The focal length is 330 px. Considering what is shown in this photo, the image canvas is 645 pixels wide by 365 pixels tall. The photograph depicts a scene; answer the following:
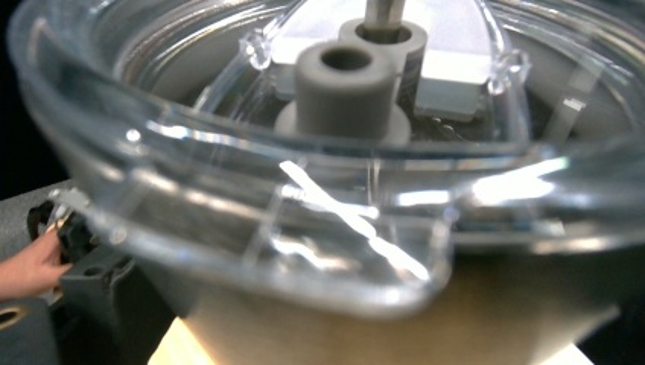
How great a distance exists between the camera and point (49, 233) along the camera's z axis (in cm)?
39.3

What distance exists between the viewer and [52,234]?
0.391 m

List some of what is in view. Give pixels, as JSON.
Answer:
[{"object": "clear lid", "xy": [305, 212]}, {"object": "grey spout", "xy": [346, 87]}, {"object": "straw", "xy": [385, 12]}]

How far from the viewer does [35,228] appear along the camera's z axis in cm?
42.1
